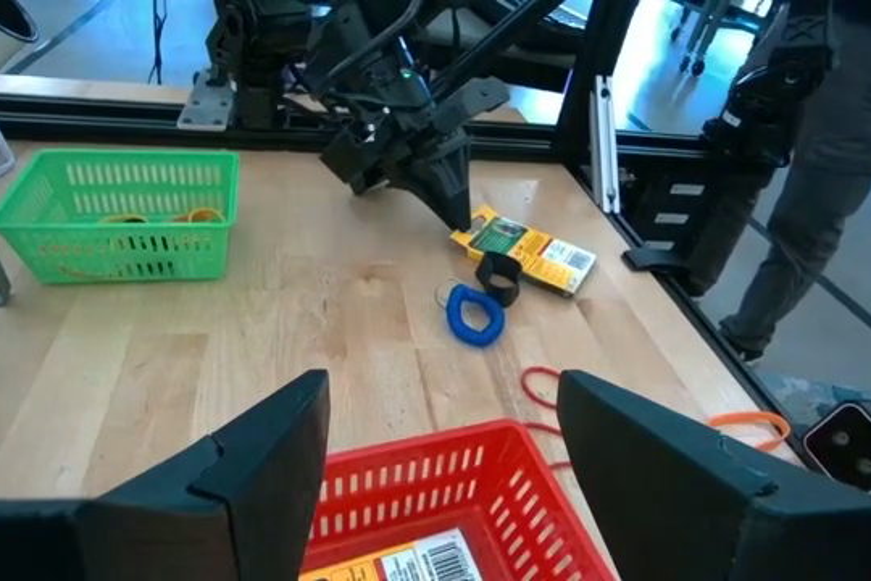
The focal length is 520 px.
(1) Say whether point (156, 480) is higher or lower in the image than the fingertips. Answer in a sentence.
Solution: Point (156, 480) is lower in the image.
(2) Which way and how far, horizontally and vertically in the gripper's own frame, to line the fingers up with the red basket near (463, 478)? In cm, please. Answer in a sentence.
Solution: The alignment correction needed for the red basket near (463, 478) in the gripper's own frame is 2.2 cm right and 11.7 cm down.
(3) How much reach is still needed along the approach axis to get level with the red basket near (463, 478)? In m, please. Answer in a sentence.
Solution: In the pointing direction, the distance still to close between the jaws and the red basket near (463, 478) is 0.114 m.
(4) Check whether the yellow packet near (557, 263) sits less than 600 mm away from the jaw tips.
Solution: Yep.
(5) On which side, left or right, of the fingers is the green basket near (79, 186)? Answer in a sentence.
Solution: To reach the green basket near (79, 186), the hand has to go left.
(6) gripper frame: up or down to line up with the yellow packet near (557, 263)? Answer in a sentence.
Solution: In the tool frame, pointing straight at the yellow packet near (557, 263) requires the gripper to move down.
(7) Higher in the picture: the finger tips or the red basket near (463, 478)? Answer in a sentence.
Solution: In the picture, the finger tips appear higher than the red basket near (463, 478).
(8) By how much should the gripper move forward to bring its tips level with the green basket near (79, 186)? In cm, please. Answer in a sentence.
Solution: Along the gripper's pointing direction, the green basket near (79, 186) lies ahead of the fingertips by 33.0 cm.
